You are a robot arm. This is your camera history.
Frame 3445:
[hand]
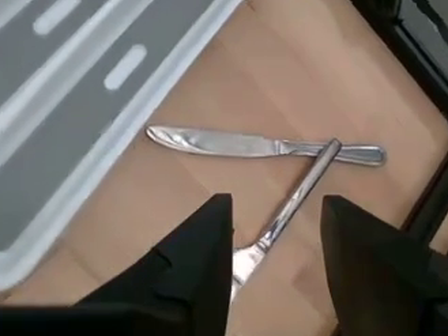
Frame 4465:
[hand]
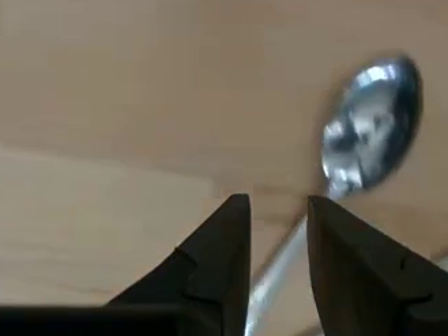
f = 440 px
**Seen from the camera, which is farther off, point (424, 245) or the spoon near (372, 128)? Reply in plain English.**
Comparing point (424, 245) with the spoon near (372, 128), the object at greater depth is point (424, 245).

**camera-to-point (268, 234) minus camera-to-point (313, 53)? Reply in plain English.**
Measured from the camera, point (268, 234) sits behind point (313, 53) by 3.3 centimeters.

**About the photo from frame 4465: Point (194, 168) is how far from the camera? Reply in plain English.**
From where the picture was taken, point (194, 168) is about 19.9 centimeters away.

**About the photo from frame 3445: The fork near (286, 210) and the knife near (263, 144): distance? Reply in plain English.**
A string stretched from the fork near (286, 210) to the knife near (263, 144) would measure 5.4 centimeters.

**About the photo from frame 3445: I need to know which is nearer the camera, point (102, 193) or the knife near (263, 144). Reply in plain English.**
Looking at point (102, 193) and the knife near (263, 144), what sits nearer the lens is point (102, 193).

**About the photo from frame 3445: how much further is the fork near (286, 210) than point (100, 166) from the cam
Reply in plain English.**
The fork near (286, 210) sits deeper in the scene than point (100, 166), by 9.4 centimeters.

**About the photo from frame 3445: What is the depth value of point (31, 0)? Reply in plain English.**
The camera depth at point (31, 0) is 29.8 centimeters.

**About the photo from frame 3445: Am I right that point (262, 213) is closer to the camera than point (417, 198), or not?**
yes

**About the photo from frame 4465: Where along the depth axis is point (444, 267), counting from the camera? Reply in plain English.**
The distance from the camera to point (444, 267) is 21.7 centimeters.

